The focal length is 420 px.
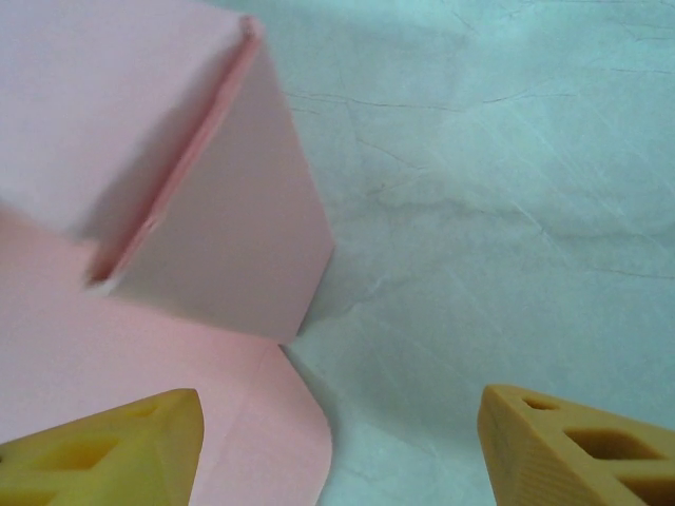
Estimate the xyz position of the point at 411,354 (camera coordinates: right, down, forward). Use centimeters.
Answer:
(2.7, 3.5, 14.3)

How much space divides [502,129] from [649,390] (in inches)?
3.96

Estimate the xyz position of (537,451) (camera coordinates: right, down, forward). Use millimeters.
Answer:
(34, 33, 68)

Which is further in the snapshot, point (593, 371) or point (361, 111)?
point (361, 111)

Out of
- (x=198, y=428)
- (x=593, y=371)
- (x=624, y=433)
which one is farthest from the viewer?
(x=593, y=371)

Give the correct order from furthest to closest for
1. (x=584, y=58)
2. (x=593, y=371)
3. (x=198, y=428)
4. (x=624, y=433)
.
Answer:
1. (x=584, y=58)
2. (x=593, y=371)
3. (x=198, y=428)
4. (x=624, y=433)

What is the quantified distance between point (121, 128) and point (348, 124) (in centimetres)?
12.3

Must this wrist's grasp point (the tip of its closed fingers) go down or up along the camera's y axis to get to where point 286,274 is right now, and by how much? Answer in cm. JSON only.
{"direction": "up", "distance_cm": 3.0}

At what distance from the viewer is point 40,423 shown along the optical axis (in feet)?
0.513

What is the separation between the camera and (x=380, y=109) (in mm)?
162

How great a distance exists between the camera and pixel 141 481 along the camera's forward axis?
0.067m

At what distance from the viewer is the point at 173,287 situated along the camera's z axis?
0.208 feet

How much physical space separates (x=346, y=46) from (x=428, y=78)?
3.7 centimetres

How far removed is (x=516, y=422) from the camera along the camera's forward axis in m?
0.075

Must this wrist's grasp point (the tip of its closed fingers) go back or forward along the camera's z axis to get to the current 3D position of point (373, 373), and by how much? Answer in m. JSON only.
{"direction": "forward", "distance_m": 0.051}

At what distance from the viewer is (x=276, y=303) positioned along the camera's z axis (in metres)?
0.112

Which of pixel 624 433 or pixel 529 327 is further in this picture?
pixel 529 327

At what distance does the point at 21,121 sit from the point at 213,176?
0.93 inches

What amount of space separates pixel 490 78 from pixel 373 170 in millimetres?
58

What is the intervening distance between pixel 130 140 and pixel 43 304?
153 millimetres

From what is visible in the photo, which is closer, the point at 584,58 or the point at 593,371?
the point at 593,371

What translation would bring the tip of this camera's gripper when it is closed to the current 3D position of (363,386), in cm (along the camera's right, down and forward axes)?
(0.9, 1.1, 5.1)

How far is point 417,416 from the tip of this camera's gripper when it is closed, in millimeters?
57

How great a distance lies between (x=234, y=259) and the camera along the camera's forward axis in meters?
0.078

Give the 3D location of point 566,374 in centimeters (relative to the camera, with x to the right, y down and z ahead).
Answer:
(7.7, 4.0, 13.5)

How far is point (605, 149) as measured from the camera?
14.8 centimetres

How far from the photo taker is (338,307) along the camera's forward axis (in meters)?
0.150
